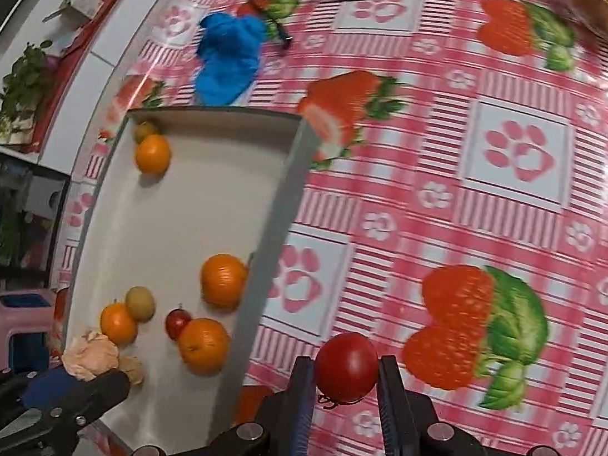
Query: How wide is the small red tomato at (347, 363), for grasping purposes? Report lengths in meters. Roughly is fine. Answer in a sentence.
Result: The width across the small red tomato at (347, 363) works out to 0.02 meters.
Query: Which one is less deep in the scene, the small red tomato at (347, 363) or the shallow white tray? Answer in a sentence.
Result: Comparing how far the small red tomato at (347, 363) and the shallow white tray are from the camera, the nearer is the small red tomato.
